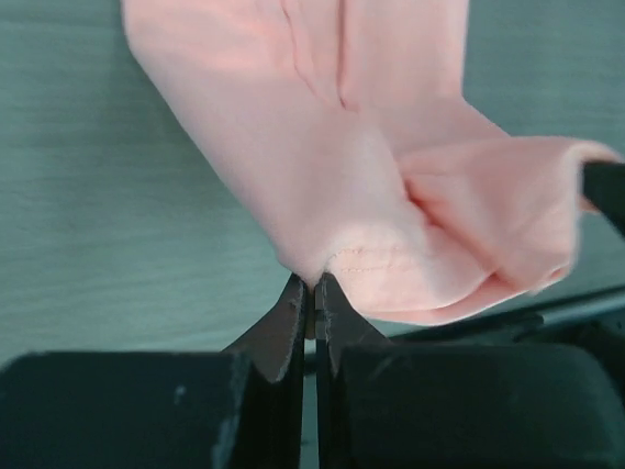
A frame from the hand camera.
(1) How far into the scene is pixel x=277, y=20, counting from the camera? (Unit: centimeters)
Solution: 26.3 centimeters.
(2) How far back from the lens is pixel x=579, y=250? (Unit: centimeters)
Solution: 42.1 centimeters.
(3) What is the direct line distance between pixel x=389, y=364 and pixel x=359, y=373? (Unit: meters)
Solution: 0.005 meters.
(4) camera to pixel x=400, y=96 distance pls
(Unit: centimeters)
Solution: 29.7 centimeters.
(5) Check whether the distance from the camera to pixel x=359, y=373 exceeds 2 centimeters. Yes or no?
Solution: Yes.
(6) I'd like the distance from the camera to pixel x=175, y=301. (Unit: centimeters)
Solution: 28.9 centimeters.
